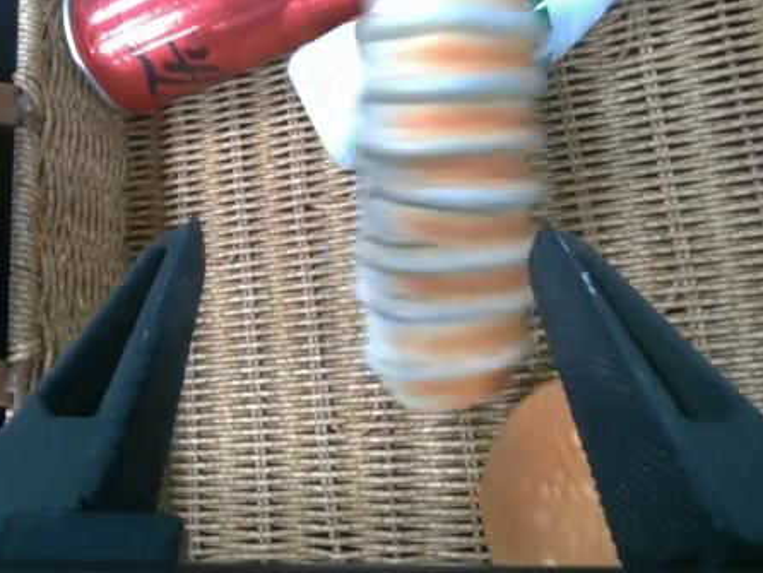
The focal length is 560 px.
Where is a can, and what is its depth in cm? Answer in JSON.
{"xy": [178, 23], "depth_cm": 22.4}
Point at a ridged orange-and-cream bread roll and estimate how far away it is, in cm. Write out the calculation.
Pixel: (452, 28)
Endpoints: (359, 182), (542, 184)
Span in the image = √((542 - 359)² + (184 - 182)²) = 183 px
True span ≈ 6.0 cm
Depth = focal length × true span / span in the image = 560 × 6.0 / 183 = 18.4 cm
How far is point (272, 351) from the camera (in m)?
0.245
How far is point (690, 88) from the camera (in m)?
0.217
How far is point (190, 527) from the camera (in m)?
0.238
